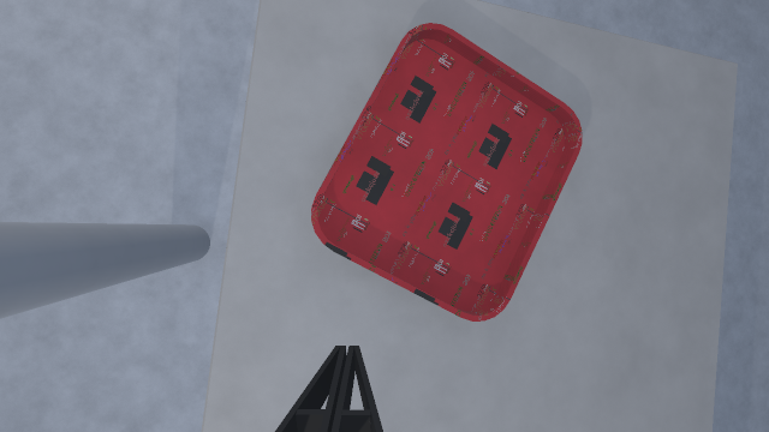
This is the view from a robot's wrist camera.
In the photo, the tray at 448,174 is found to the right of the gripper.
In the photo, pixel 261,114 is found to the left of the gripper.
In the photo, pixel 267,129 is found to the left of the gripper.
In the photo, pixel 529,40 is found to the right of the gripper.
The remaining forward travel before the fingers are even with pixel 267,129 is 24.5 centimeters.
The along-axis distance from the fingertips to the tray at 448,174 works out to 26.6 centimeters.
